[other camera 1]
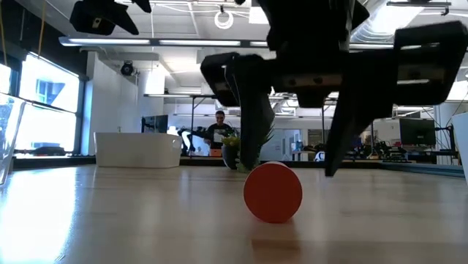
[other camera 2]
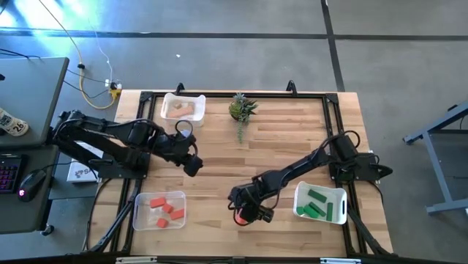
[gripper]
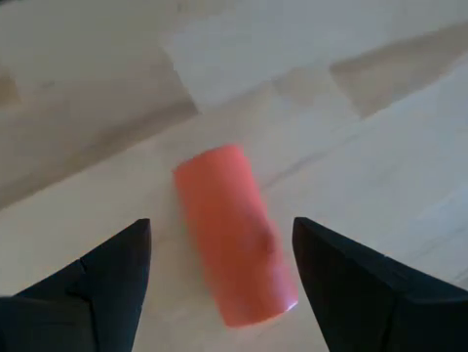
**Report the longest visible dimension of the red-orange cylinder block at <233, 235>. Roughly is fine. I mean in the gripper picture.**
7 cm

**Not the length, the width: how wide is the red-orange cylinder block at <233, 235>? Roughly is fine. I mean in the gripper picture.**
3 cm

